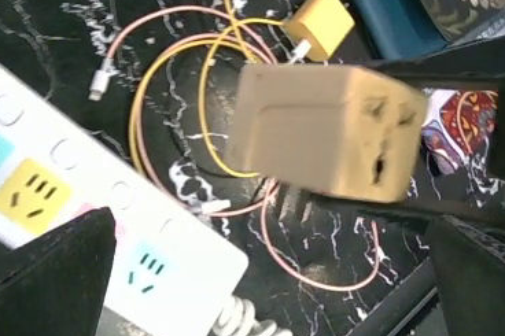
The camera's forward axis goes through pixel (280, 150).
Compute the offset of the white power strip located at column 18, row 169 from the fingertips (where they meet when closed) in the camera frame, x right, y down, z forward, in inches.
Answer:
(-5.9, -0.3, 6.2)
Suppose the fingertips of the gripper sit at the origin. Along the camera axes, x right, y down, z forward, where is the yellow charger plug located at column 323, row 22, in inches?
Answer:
(1.4, -4.9, 11.3)
